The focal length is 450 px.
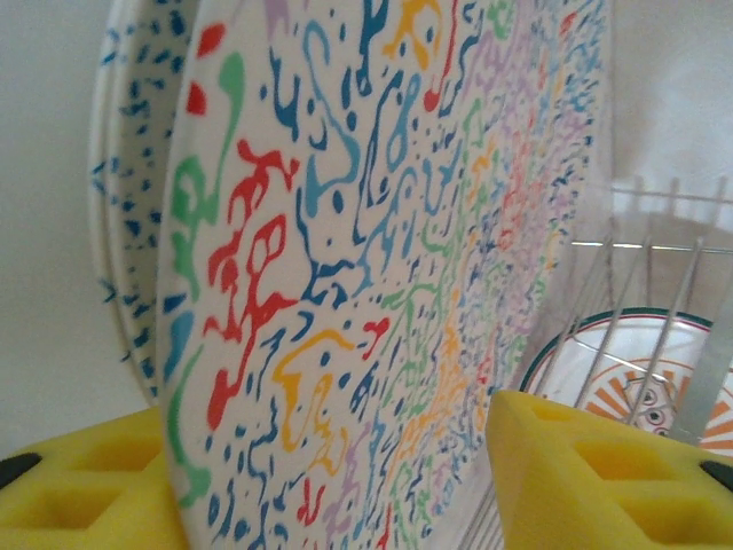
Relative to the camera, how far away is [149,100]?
0.252ft

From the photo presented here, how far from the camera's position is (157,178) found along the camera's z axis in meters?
0.08

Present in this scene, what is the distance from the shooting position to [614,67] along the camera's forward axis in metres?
0.30

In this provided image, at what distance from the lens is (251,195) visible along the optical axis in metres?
0.07

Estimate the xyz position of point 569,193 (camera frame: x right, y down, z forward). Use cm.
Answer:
(11.6, -4.5, 25.3)

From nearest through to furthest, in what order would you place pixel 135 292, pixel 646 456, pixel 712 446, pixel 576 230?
1. pixel 646 456
2. pixel 135 292
3. pixel 712 446
4. pixel 576 230

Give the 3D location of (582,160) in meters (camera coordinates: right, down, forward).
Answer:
(0.122, -0.063, 0.251)

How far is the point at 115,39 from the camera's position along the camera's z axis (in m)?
0.08

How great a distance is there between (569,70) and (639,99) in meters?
0.14

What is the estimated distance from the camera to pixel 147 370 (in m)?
0.10

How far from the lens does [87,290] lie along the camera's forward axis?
0.315ft

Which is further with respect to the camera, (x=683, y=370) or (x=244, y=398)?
(x=683, y=370)

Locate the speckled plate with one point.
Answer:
(378, 264)

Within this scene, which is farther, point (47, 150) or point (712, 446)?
point (712, 446)

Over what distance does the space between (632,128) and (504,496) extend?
33.0cm

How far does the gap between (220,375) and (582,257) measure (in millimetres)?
361

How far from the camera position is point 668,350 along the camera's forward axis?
301 mm

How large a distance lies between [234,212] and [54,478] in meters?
0.04
